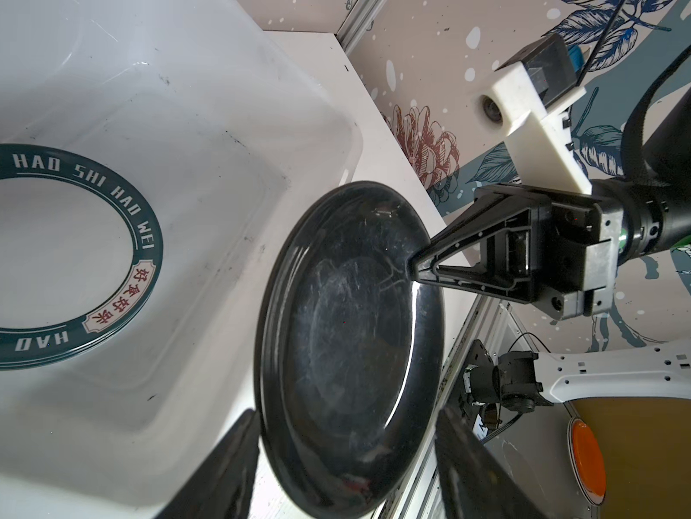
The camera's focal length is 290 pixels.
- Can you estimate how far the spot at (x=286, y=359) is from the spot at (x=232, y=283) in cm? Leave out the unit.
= 28.9
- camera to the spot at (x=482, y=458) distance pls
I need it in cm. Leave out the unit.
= 7.2
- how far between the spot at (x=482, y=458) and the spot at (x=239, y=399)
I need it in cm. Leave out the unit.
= 18.2
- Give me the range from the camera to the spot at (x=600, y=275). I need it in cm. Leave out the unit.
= 16.4
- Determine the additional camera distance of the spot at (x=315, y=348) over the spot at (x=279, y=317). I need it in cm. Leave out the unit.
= 3.4
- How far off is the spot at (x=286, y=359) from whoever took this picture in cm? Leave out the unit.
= 11.4
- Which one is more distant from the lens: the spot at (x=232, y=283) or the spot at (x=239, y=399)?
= spot at (x=232, y=283)
